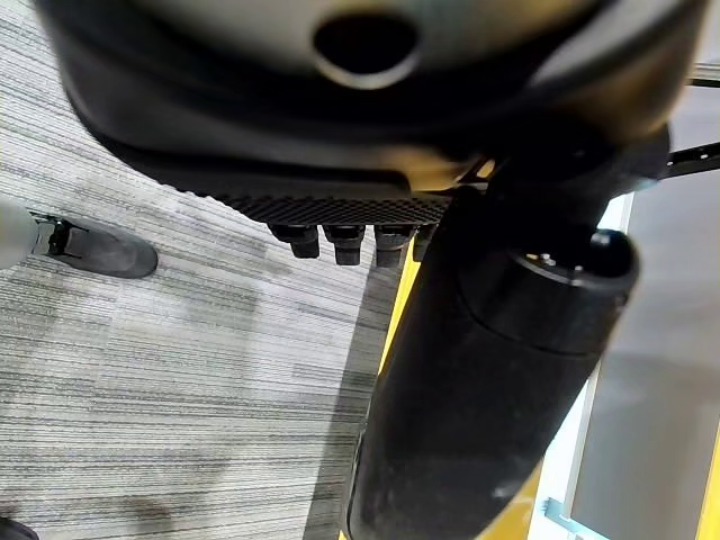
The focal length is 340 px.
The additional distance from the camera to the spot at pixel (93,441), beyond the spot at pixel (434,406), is 42.0 cm.
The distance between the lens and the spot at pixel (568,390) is 7.2 cm.
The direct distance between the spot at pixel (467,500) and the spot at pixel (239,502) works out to 67.0 cm.
